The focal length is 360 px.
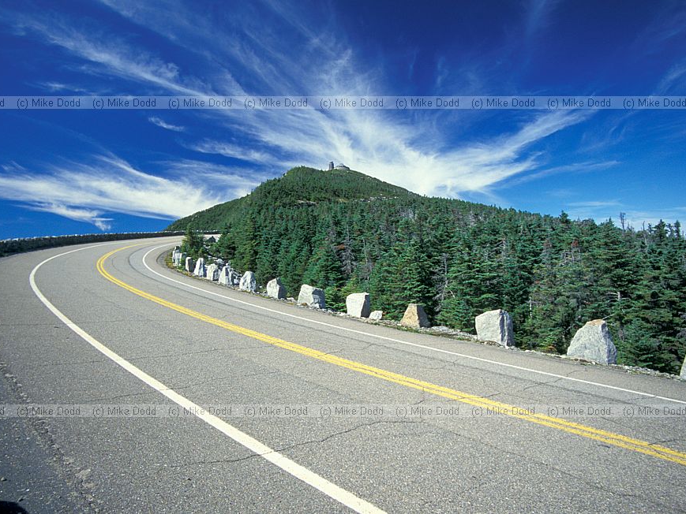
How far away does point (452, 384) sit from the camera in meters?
5.46

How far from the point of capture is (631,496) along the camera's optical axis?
2.94 metres

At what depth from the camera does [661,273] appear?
128ft

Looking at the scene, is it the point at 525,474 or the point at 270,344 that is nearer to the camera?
the point at 525,474

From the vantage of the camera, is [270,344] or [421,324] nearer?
[270,344]

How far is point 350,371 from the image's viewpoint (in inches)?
228

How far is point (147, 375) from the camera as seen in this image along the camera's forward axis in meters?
5.11

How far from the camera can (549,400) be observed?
16.6 feet

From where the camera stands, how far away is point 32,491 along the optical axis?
8.68ft

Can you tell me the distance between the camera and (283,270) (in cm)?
6204

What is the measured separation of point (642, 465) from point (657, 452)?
1.57ft

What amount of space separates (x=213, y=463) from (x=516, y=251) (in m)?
70.0

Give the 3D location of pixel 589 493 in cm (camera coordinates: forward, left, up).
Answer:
(294, -199, -192)

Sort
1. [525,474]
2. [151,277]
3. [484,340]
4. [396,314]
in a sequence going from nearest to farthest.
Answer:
1. [525,474]
2. [484,340]
3. [151,277]
4. [396,314]

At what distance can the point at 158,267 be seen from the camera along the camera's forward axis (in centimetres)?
2100

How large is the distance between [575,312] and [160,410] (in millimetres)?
44714

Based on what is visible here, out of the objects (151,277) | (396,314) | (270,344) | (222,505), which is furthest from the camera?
(396,314)

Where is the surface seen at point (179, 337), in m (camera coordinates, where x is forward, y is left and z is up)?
(7.31, 3.38, -1.66)

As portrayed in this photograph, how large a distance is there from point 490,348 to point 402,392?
4.25 m

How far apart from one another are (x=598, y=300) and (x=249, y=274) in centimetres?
4083

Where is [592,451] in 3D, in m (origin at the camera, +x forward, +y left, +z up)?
(3.64, -2.49, -1.95)

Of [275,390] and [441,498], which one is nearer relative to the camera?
[441,498]

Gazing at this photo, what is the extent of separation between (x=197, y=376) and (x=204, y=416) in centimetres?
136
